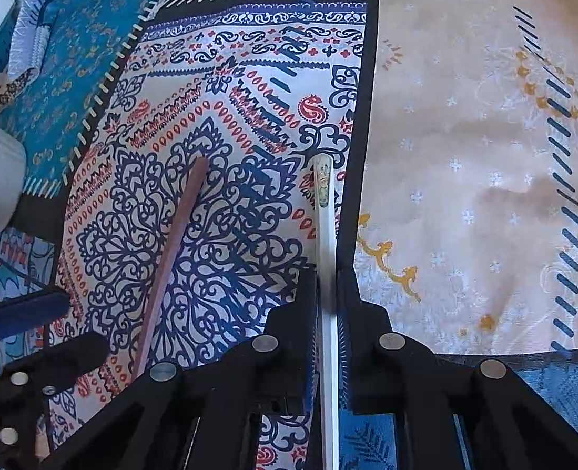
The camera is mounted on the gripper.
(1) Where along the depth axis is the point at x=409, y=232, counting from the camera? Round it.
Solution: Approximately 12 centimetres.
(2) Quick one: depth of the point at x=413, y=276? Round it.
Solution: Approximately 12 centimetres.
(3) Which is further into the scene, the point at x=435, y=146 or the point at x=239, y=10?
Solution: The point at x=239, y=10.
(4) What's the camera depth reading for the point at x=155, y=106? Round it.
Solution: Approximately 17 centimetres.
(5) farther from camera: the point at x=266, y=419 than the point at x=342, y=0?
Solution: Nope.
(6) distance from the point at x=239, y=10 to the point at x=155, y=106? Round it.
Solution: Approximately 8 centimetres.
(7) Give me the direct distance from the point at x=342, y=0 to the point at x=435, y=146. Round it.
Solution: Approximately 11 centimetres.
